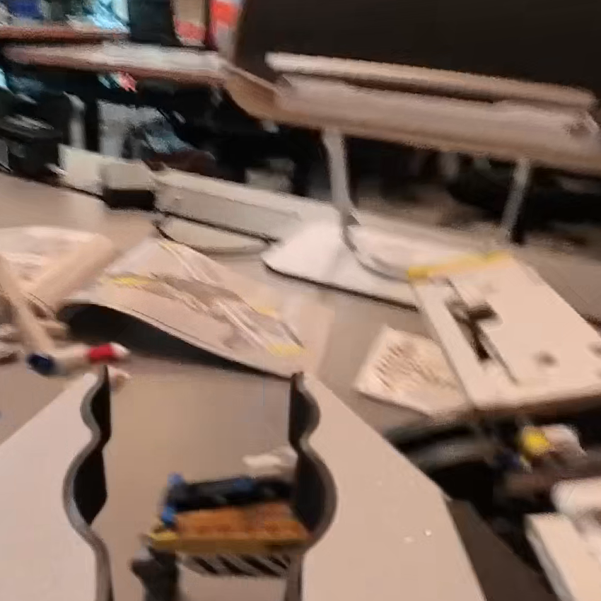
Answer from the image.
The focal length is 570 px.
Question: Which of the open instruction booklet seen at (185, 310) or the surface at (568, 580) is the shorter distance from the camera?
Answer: The surface at (568, 580).

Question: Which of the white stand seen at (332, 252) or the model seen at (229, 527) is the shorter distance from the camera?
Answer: The model.

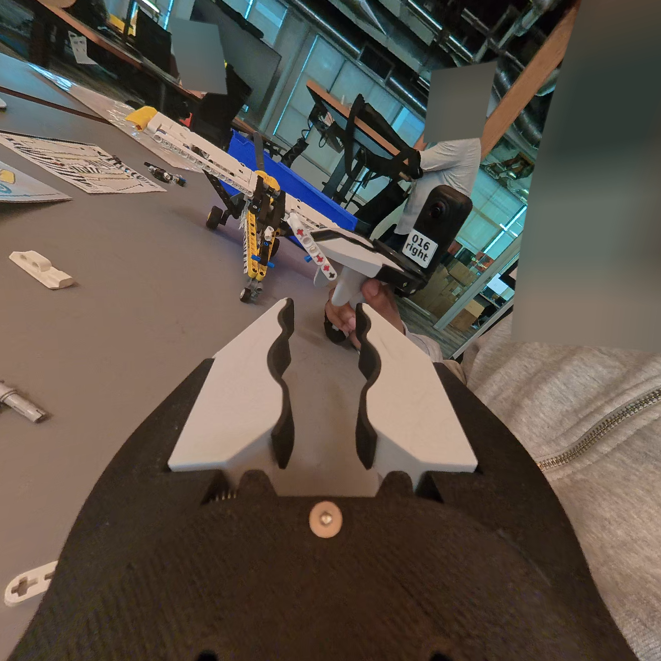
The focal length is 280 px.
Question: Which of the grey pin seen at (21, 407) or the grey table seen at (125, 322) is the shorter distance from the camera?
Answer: The grey pin.

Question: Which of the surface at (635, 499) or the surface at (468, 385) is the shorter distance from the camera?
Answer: The surface at (635, 499).

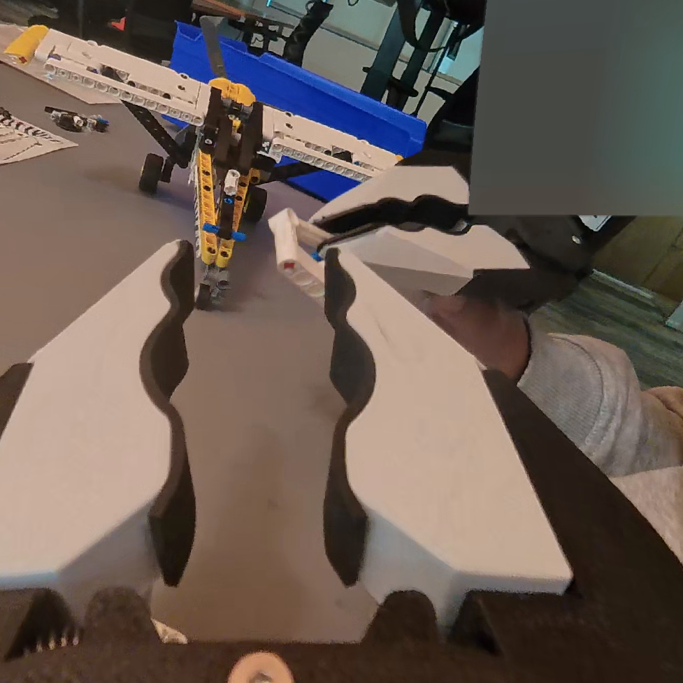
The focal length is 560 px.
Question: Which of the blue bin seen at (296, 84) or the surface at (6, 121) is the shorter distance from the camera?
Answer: The surface at (6, 121).

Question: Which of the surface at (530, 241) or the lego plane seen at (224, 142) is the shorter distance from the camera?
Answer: The surface at (530, 241).

